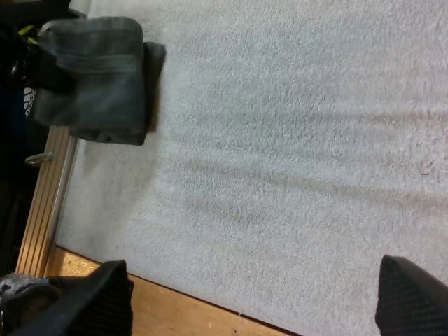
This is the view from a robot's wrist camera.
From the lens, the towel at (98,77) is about 58.7cm away.
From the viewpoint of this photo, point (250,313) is 43.3cm away.
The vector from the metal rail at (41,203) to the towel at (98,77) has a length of 26.3cm.
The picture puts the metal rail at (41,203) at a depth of 72.1cm.
